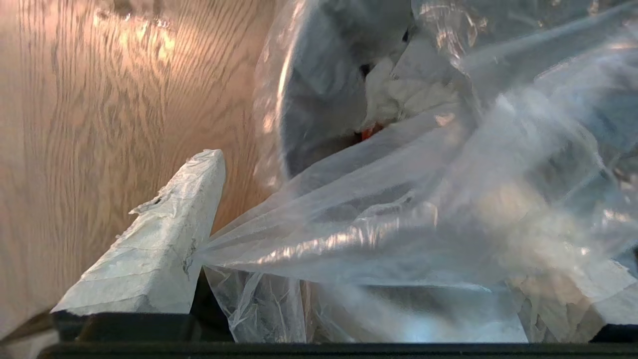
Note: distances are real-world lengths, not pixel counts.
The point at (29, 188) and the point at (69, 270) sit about 17.5 centimeters from each other.
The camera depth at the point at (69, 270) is 63.7 centimeters.
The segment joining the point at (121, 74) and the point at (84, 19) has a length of 9.1 centimeters.
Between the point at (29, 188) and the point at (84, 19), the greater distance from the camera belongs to the point at (29, 188).
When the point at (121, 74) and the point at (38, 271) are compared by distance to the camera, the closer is the point at (121, 74).
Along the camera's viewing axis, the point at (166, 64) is 46.7 centimeters out.
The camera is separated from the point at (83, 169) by 55.6 centimeters.
